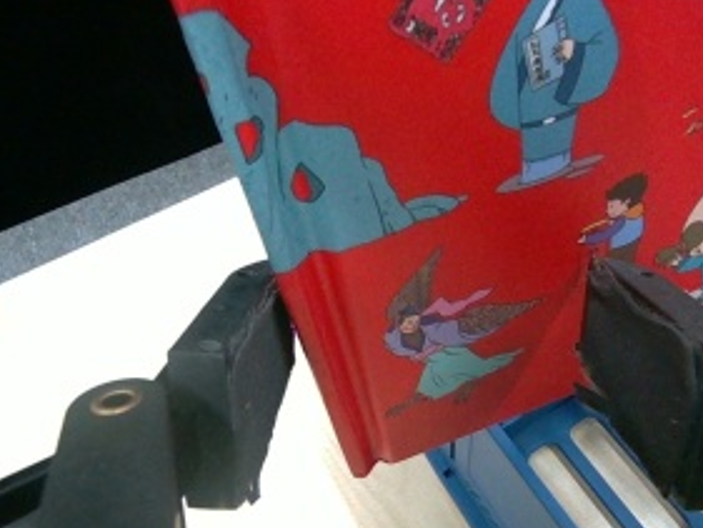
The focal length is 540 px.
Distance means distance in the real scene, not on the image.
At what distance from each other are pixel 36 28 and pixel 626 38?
2.864 feet

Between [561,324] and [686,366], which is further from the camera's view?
[561,324]

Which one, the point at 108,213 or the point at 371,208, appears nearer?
the point at 371,208

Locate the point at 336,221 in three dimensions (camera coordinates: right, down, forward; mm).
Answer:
(-2, -6, 81)

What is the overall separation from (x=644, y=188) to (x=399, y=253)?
4.9cm

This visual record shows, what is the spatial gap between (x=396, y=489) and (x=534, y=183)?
0.19 m

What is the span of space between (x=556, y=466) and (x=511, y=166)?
197 mm

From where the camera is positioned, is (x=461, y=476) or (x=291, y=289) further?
(x=461, y=476)

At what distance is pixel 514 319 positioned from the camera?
10.9 centimetres

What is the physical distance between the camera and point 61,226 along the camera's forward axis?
3.900ft

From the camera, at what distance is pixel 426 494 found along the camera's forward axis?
0.24 meters

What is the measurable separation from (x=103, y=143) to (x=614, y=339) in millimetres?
945

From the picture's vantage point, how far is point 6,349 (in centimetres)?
32.1

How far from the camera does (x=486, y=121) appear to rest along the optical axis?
7.8 cm

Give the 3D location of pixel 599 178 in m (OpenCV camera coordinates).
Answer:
(0.043, -0.015, 0.091)

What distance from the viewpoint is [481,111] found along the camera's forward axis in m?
0.08

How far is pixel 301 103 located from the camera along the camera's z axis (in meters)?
0.07

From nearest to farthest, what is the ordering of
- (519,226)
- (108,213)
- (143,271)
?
(519,226)
(143,271)
(108,213)

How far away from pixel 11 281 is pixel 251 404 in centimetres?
34.0

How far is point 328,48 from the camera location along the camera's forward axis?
0.221ft

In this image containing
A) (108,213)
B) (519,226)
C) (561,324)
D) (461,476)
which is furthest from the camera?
(108,213)

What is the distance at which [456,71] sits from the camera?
7.3 cm

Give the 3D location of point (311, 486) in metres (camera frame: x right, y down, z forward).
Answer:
(-0.018, 0.101, 0.248)
